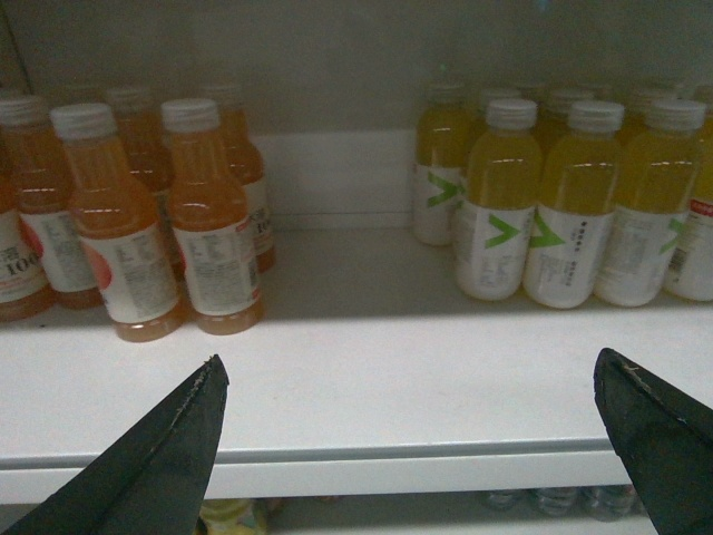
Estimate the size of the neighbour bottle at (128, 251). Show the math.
Physical size: about 19.5 cm
Endpoints: (75, 104), (160, 337)
Apparent size = sqrt((160 - 75)^2 + (337 - 104)^2) = 248 px
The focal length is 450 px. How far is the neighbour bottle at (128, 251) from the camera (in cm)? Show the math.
Depth = focal length * physical size / apparent size = 450 * 19.5 / 248 = 35.4 cm
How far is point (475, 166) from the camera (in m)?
0.389
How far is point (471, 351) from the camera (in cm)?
38.2
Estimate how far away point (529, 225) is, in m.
0.402
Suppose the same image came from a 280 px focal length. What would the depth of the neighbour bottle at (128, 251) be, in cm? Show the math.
Depth = focal length * physical size / apparent size = 280 * 19.5 / 248 = 22.0 cm
